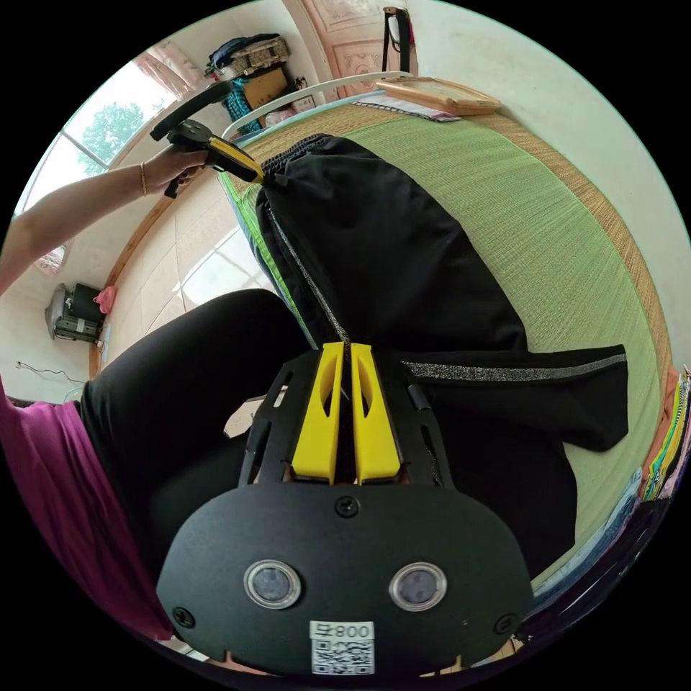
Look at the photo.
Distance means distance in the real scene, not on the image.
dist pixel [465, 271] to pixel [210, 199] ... 201.6 cm
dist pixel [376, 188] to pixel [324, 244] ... 12.8 cm
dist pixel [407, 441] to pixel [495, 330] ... 19.5 cm
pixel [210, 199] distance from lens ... 118.5 cm
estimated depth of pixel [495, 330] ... 18.9 cm
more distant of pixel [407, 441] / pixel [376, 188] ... pixel [376, 188]
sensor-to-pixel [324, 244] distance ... 24.3 cm
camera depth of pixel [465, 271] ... 20.7 cm
